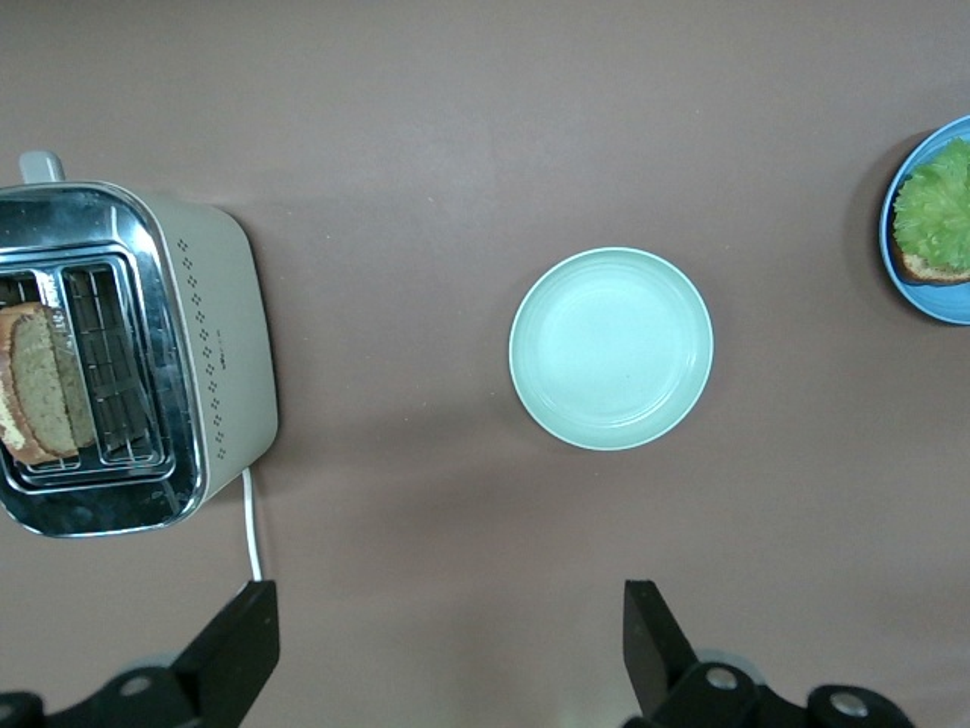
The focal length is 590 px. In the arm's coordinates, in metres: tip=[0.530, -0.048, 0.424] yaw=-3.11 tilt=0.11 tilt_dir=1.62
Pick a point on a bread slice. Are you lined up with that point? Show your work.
Bread slice: at (46, 413)
Where the gripper would land: (478, 347)
Gap right in the picture ≈ -0.280 m
Gap up in the picture ≈ -0.002 m
Picture right, in the arm's axes = (cos(yaw), sin(yaw)) = (cos(-3.11), sin(-3.11)) = (-1.000, -0.032)
Picture up, in the arm's axes = (-sin(yaw), cos(yaw)) = (0.032, -1.000)
Move = gap right × picture right + gap up × picture up = -0.280 × (-1.000, -0.032) + (-0.002) × (0.032, -1.000) = (0.280, 0.011) m
Goal = tip + move = (0.530, -0.048) + (0.280, 0.011) = (0.810, -0.037) m
Length of the move = √(0.280² + 0.011²) = 0.280 m
Lined up (within 0.02 m)? 0.280 ≥ 0.02, so no
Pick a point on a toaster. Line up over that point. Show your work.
Toaster: at (146, 276)
Where the gripper would land: (478, 347)
Gap right in the picture ≈ -0.219 m
Gap up in the picture ≈ 0.084 m
Picture right, in the arm's axes = (cos(yaw), sin(yaw)) = (cos(-3.11), sin(-3.11)) = (-1.000, -0.032)
Picture up, in the arm's axes = (-sin(yaw), cos(yaw)) = (0.032, -1.000)
Move = gap right × picture right + gap up × picture up = -0.219 × (-1.000, -0.032) + 0.084 × (0.032, -1.000) = (0.222, -0.077) m
Goal = tip + move = (0.530, -0.048) + (0.222, -0.077) = (0.752, -0.125) m
Length of the move = √(0.222² + (-0.077)²) = 0.235 m
Lined up before moving (within 0.02 m)? 0.235 ≥ 0.02, so no
